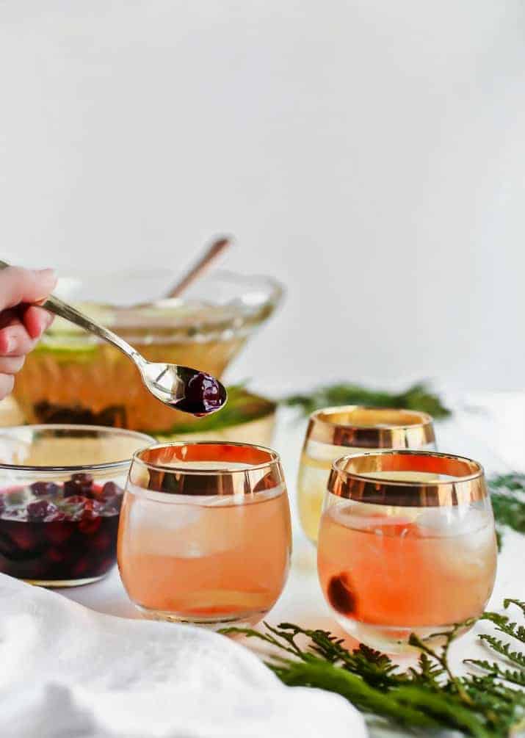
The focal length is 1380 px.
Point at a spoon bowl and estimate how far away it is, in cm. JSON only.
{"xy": [183, 388], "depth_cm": 76.1}
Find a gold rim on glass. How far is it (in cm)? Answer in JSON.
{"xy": [407, 490], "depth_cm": 60.3}
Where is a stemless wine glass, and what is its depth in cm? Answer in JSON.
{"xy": [406, 544], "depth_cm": 60.6}
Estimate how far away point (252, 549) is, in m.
0.631
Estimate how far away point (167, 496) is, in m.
0.628
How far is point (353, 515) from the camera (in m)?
0.621
